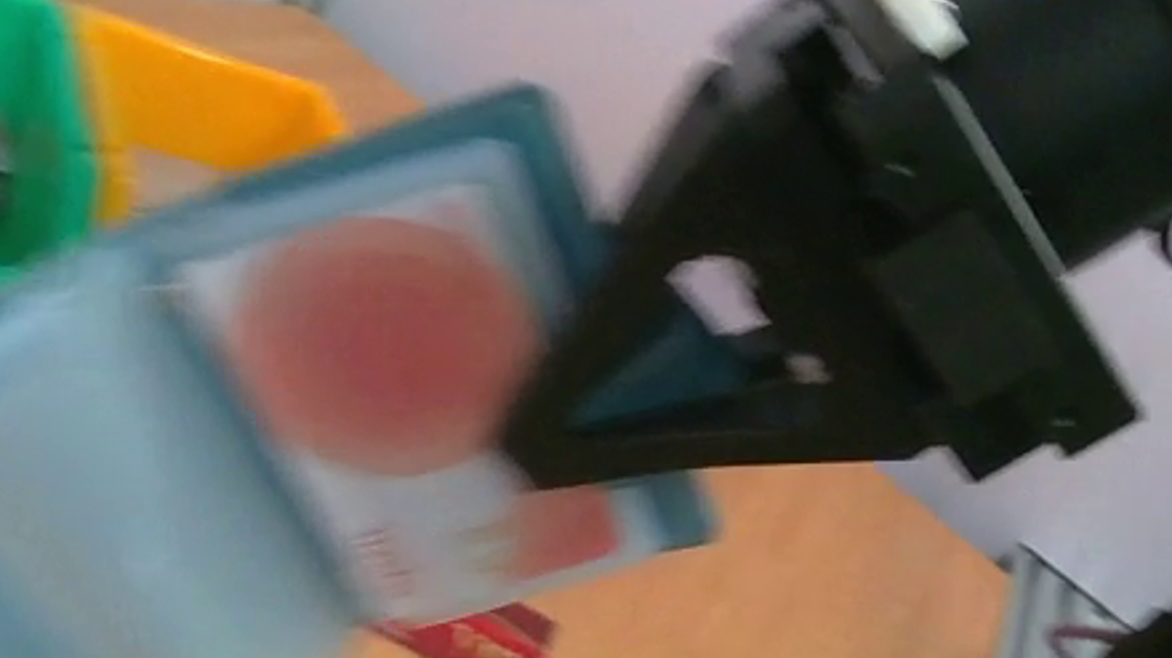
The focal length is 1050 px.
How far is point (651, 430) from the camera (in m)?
0.189
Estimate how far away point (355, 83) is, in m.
0.772
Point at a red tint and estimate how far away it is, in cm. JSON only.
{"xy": [379, 339], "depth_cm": 18.7}
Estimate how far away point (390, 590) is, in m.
0.213
